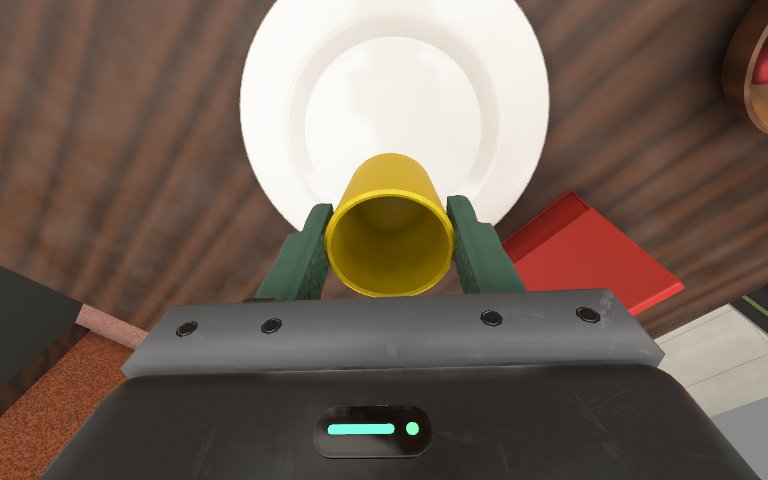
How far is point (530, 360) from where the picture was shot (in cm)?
6.1

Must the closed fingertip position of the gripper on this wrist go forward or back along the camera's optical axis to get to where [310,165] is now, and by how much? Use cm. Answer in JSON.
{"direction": "forward", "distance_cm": 13.1}

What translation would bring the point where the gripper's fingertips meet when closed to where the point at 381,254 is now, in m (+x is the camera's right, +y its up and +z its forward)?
(-0.005, -0.021, 0.012)

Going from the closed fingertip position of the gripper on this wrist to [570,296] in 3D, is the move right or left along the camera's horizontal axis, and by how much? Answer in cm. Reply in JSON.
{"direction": "right", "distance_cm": 4.1}

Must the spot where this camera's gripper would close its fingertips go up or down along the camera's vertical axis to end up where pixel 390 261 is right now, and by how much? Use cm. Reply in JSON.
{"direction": "down", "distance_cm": 2.4}

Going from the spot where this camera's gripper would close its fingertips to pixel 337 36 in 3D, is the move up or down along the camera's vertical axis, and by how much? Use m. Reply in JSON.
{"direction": "up", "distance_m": 0.140}

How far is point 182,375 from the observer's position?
6.4 centimetres

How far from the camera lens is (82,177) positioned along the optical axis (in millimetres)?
315

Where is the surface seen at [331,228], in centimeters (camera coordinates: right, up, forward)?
(-2.2, 0.5, 13.2)

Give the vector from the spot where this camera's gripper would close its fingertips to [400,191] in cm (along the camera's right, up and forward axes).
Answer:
(0.3, 0.7, -4.1)

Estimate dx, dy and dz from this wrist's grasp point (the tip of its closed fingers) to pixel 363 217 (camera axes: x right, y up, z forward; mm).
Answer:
(-16, 1, 26)

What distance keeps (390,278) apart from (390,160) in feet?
0.20

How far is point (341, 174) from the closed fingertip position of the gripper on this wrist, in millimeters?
153

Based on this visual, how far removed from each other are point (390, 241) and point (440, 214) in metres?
0.06

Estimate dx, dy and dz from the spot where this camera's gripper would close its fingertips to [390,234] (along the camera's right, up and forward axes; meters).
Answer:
(0.001, -0.009, 0.028)

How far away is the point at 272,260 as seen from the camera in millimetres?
365

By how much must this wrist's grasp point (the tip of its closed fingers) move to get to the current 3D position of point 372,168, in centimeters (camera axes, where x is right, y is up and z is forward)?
(-0.9, 2.3, -1.0)

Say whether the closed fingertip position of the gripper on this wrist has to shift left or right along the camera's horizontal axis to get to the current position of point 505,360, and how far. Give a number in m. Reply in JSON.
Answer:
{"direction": "right", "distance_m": 0.021}

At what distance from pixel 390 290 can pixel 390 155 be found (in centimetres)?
7.3

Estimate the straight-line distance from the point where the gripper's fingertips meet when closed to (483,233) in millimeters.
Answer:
55
